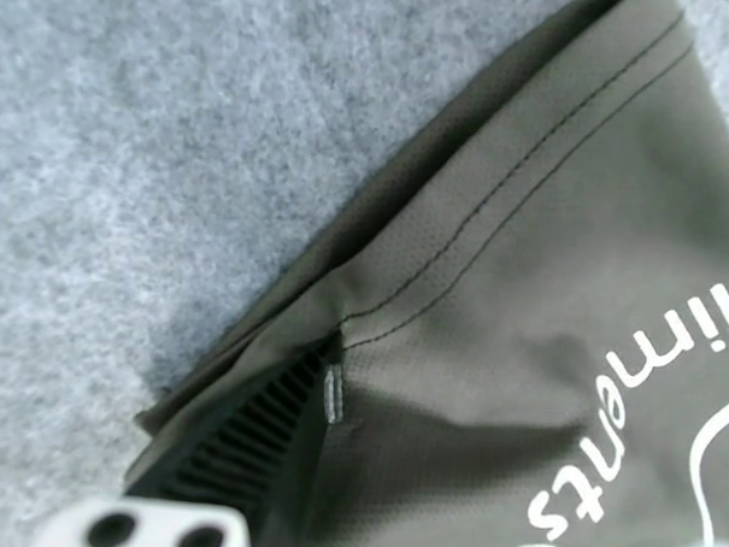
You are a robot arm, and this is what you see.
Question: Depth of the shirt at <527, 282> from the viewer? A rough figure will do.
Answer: Roughly 14 cm

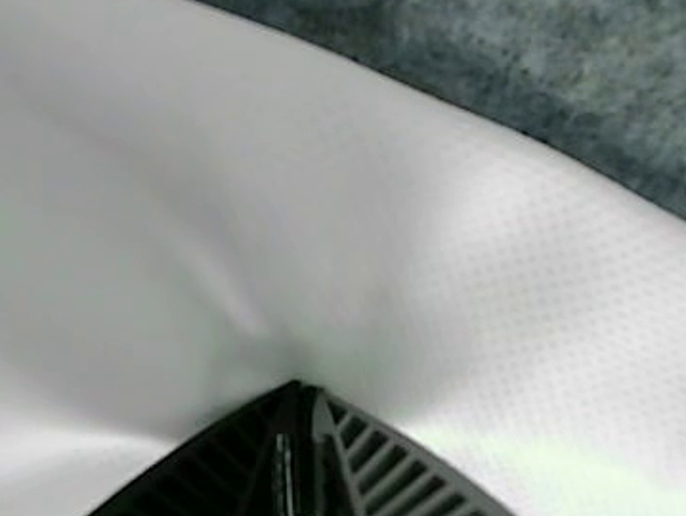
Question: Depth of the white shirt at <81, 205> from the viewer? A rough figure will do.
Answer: Roughly 12 cm

